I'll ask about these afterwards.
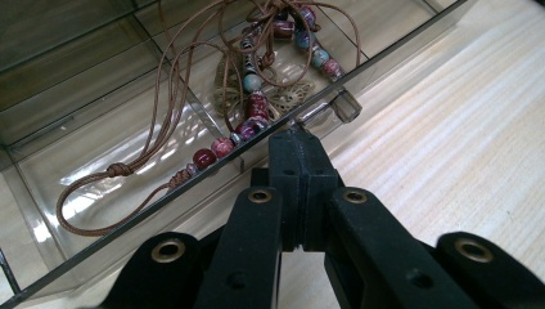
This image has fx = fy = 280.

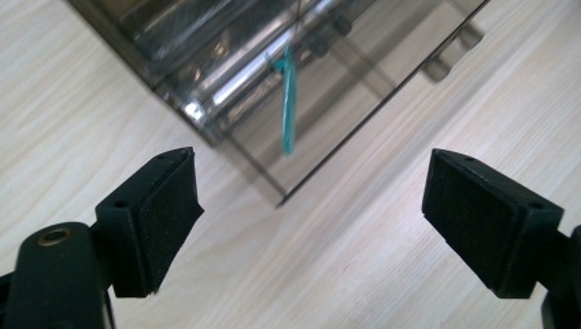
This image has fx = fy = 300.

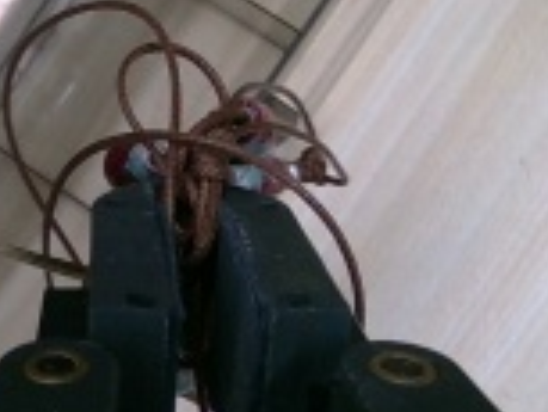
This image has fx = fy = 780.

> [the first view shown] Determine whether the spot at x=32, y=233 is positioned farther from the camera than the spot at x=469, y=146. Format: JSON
{"estimate": false}
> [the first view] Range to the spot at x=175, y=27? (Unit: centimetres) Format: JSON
{"estimate_cm": 14.6}
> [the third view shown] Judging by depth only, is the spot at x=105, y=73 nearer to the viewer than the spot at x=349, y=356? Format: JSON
{"estimate": false}
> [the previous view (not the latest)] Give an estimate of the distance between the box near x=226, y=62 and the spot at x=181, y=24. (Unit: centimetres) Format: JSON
{"estimate_cm": 5.0}
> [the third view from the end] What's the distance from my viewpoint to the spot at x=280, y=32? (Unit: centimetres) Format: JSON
{"estimate_cm": 14.4}
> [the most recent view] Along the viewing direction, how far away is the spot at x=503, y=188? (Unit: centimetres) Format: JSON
{"estimate_cm": 23.3}
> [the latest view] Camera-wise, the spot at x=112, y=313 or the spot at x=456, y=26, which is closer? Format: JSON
{"estimate": "spot at x=112, y=313"}
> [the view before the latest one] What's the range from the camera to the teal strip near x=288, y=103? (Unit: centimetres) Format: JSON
{"estimate_cm": 22.8}
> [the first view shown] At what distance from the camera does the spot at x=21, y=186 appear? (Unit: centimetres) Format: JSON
{"estimate_cm": 11.3}
